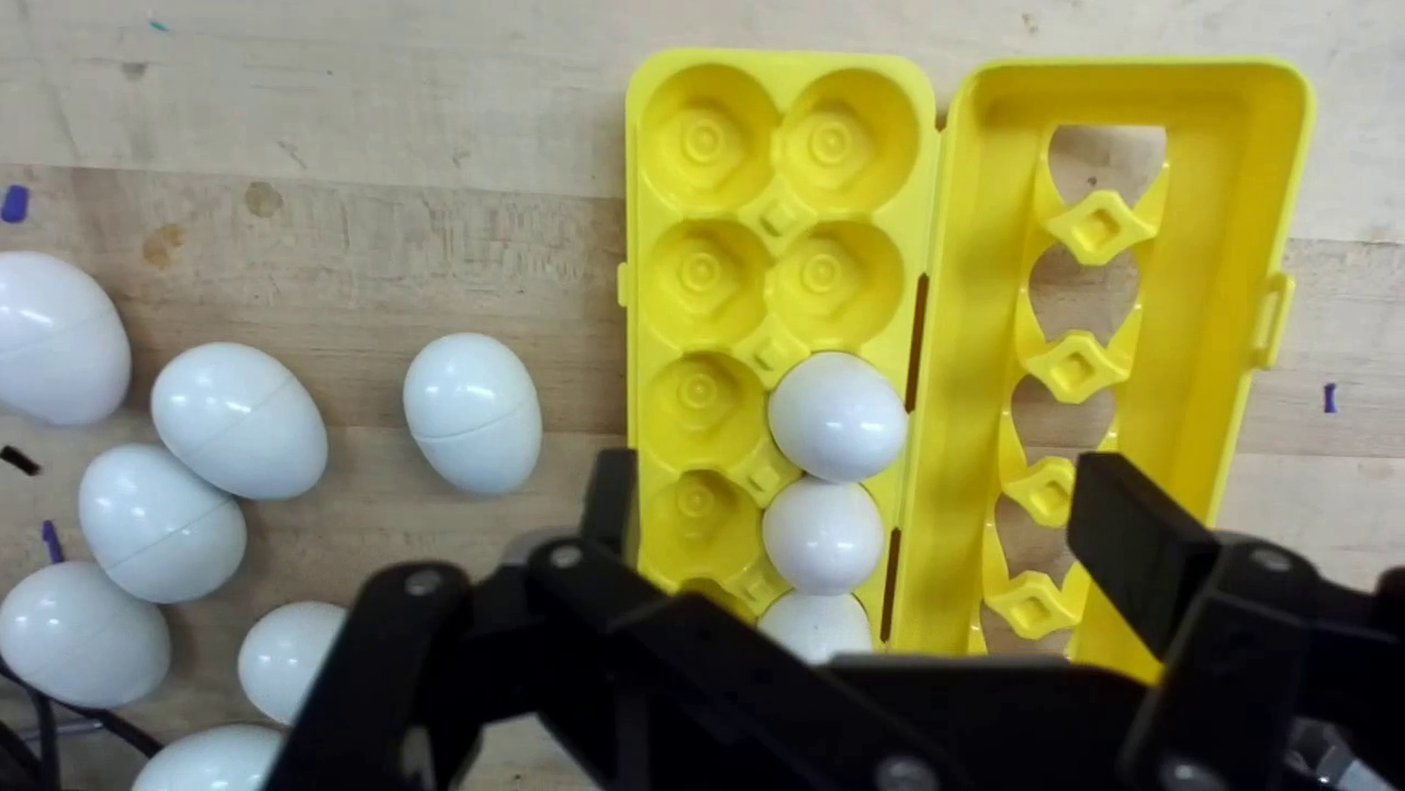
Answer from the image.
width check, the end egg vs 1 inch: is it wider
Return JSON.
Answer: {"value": true}
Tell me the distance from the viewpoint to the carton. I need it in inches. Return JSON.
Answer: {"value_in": 11.5}
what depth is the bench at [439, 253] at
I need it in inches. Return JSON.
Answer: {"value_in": 11.7}
